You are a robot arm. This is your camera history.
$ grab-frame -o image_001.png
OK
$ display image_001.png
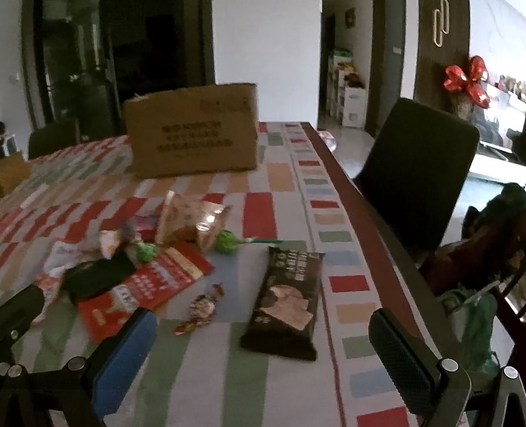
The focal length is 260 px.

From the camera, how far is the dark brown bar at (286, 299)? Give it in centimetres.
21.6 centimetres.
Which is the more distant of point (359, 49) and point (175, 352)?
Point (359, 49).
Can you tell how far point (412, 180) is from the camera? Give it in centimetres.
63.8 centimetres.
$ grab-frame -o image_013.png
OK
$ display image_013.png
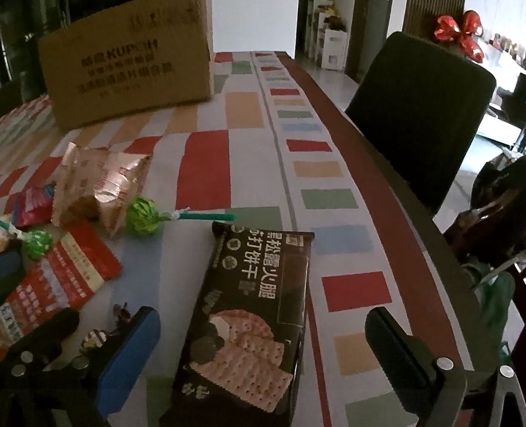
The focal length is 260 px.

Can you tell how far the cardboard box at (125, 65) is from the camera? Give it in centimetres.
24.3 centimetres.
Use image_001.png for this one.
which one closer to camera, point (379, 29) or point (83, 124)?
Point (83, 124).
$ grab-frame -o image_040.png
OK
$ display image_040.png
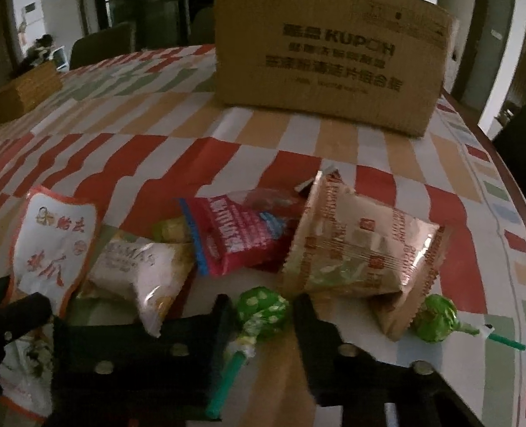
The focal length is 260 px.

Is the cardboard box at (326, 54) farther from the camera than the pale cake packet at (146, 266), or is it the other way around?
The cardboard box.
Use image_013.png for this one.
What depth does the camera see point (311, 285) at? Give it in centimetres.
14.0 centimetres.
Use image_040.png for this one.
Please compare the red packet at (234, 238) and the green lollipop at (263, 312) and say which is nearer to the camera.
The green lollipop.
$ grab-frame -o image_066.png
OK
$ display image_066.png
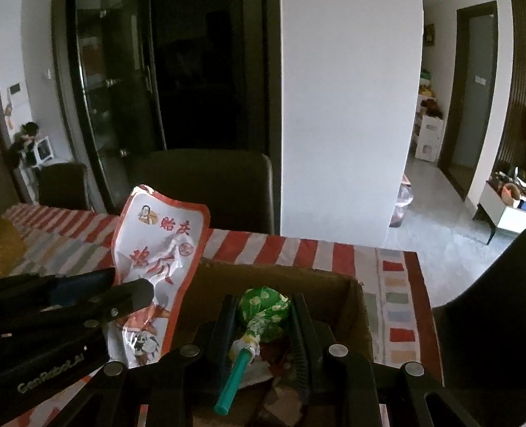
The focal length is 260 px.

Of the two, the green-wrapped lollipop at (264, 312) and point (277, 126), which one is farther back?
Point (277, 126).
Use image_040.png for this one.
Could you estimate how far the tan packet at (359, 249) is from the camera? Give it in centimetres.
10.9 centimetres.
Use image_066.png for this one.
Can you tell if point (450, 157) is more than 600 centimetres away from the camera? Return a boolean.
False
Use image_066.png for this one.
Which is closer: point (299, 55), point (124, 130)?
Point (299, 55).
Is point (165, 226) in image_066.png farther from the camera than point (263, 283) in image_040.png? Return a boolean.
True
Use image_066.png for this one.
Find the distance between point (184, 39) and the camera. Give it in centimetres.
113.6 centimetres.
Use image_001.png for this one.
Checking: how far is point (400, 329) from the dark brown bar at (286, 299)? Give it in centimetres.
14.5 centimetres.
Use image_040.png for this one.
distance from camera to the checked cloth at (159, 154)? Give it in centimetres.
21.4 centimetres.
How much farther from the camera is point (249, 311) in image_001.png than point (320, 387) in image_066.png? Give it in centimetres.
16.2 centimetres.
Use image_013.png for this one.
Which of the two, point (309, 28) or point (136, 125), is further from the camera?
Point (309, 28).
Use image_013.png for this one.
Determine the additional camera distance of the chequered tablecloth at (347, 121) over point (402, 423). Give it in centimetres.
20.1 centimetres.
